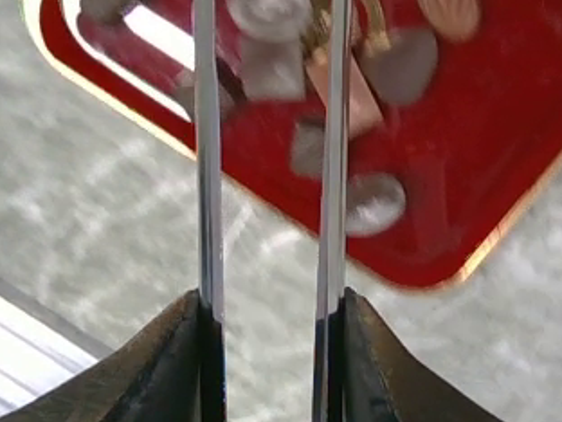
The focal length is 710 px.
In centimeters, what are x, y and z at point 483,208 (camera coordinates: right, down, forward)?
(9.7, -0.1, 33.7)

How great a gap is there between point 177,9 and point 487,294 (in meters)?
0.206

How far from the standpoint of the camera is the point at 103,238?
1.256 feet

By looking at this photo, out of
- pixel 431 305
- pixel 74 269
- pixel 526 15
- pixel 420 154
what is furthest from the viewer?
pixel 74 269

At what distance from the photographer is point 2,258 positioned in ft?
1.306

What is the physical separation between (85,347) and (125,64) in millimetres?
166

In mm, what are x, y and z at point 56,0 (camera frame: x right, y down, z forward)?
(-104, -97, 332)

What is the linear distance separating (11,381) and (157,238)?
0.136 meters

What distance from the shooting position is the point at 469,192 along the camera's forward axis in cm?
33.8

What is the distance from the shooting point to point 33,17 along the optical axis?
34.8 cm

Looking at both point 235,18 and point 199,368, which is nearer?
point 199,368

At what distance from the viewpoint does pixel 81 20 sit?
0.338m

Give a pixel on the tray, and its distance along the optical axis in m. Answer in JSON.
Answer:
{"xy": [555, 44], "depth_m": 0.309}

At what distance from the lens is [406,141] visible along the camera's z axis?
334 mm

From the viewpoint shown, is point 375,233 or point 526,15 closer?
point 526,15

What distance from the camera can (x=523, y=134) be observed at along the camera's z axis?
0.325m

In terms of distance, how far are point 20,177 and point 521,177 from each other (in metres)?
0.255

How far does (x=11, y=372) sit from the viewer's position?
42.1 centimetres
